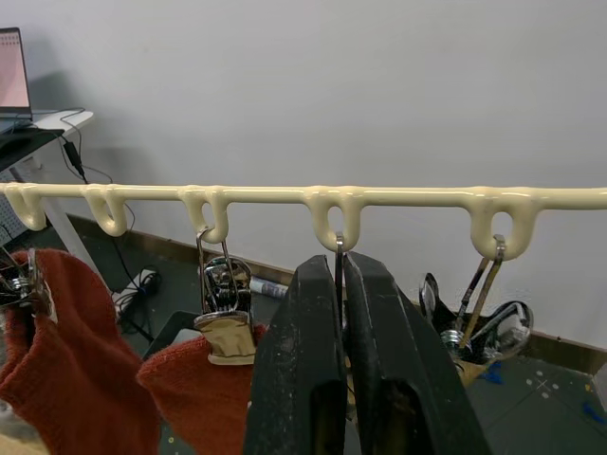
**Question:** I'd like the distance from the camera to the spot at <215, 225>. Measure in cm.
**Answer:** 12.7

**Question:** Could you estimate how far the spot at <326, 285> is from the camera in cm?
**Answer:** 7.9

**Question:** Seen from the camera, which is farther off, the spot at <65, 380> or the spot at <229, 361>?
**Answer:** spot at <65, 380>

